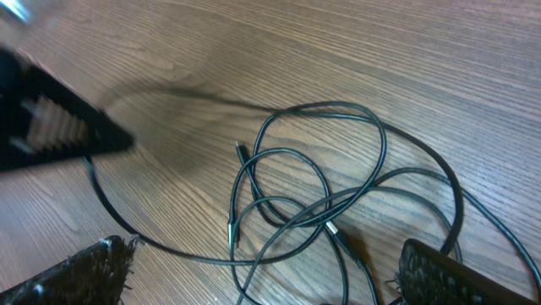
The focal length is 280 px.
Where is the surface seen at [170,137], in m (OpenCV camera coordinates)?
(-0.132, -0.018, 0.369)

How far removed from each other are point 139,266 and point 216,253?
0.12m

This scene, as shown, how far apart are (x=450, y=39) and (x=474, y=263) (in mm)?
195

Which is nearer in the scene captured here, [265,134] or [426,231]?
[426,231]

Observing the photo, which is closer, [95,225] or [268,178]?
[268,178]

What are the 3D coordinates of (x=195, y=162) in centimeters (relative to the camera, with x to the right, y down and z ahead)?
(-9.1, 1.4, 34.4)

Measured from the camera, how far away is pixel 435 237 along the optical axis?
22.7cm

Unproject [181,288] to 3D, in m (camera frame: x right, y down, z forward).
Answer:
(-0.102, 0.160, 0.318)

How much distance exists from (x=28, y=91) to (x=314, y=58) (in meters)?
0.25

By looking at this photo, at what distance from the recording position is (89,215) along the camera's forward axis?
0.41 meters

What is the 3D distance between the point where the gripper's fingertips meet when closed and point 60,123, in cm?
15.5

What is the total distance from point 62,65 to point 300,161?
0.51m

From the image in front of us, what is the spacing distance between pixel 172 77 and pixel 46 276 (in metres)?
0.36

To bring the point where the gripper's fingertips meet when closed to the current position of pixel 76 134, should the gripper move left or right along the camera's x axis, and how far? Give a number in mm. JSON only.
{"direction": "left", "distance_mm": 125}

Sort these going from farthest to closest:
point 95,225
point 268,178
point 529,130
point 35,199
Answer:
point 35,199 → point 95,225 → point 268,178 → point 529,130

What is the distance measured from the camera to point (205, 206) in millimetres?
325

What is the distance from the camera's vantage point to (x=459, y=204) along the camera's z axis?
0.735 ft

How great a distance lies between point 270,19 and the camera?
34.0cm

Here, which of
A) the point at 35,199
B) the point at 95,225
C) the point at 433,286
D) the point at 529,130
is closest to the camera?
the point at 433,286

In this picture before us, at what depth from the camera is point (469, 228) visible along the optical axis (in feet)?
0.72

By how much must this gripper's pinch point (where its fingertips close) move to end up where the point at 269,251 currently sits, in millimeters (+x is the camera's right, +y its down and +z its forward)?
(1, 69, 189)

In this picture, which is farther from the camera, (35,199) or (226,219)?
(35,199)

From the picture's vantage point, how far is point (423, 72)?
10.07 inches

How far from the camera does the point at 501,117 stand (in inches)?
8.83

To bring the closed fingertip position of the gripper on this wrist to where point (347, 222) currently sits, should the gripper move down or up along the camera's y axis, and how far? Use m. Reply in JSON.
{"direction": "down", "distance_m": 0.032}

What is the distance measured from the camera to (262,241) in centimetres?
28.8
